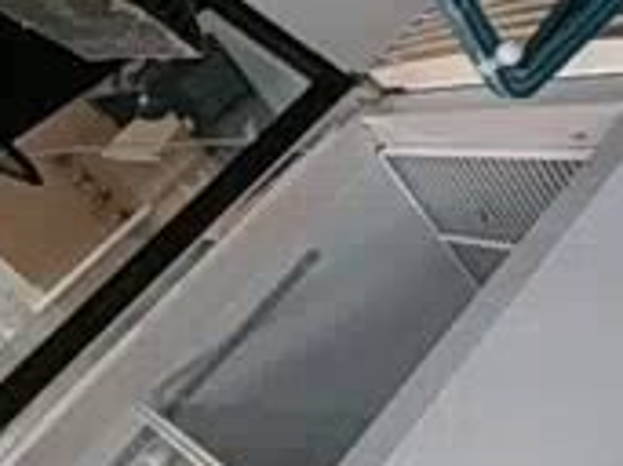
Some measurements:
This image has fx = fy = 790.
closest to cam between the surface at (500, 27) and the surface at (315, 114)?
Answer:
The surface at (500, 27).
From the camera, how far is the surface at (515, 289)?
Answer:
Approx. 577 millimetres.
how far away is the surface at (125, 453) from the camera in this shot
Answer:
Approx. 985 millimetres.
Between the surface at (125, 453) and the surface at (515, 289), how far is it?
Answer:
Approx. 590 millimetres.
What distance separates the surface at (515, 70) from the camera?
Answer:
Approx. 302 millimetres.
